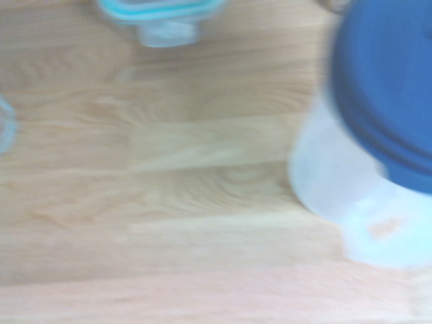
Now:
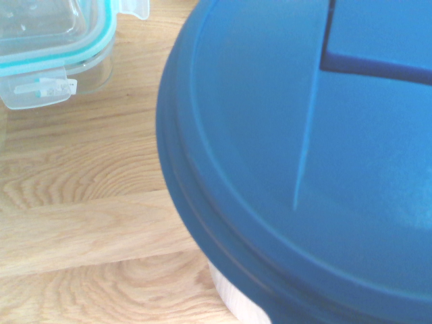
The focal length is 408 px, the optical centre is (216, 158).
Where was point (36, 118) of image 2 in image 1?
[155, 55]
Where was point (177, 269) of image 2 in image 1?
[262, 175]
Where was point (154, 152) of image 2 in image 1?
[246, 86]
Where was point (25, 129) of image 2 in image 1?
[148, 63]
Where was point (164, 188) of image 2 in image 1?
[253, 114]
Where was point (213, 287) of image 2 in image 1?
[288, 187]
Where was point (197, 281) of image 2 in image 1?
[276, 184]
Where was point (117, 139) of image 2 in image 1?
[217, 75]
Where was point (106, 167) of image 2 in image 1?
[209, 96]
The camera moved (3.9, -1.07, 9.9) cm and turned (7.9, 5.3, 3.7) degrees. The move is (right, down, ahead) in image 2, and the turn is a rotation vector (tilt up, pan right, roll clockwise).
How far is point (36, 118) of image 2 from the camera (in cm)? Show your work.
Match in image 1: (155, 55)
Lens distortion: small
Corrected for the turn = (155, 55) rotated by (-7.9, -5.3, -3.7) degrees = (113, 117)
Disparity in x = 113 - 36 = 77 px
Pixels from centre = 113 - 216 = -103 px
Depth = (focal length * move right - pixels from centre * move ahead) / disparity = (408 * 3.9 - (-103) * 9.9) / 77 = (1591.2 - (-1019.7)) / 77 = 2610.9 / 77 = 33.9 cm
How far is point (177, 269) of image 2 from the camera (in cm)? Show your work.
Match in image 1: (262, 175)
Lens distortion: small
Corrected for the turn = (262, 175) rotated by (-7.9, -5.3, -3.7) degrees = (227, 230)
Disparity in x = 227 - 177 = 50 px
Pixels from centre = 227 - 216 = 11 px
Depth = (focal length * move right - pixels from centre * move ahead) / disparity = (408 * 3.9 - 11 * 9.9) / 50 = (1591.2 - 108.9) / 50 = 1482.3 / 50 = 29.6 cm
